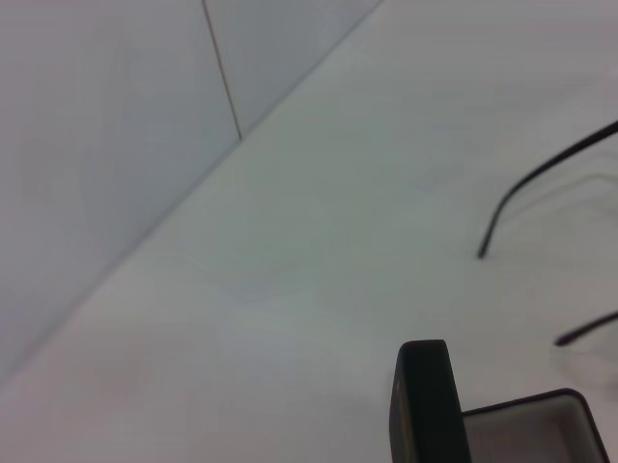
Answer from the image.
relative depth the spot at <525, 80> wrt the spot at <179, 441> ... 9.3 in.
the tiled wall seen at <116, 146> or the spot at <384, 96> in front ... The tiled wall seen at <116, 146>.
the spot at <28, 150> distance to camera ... 14.3 in.
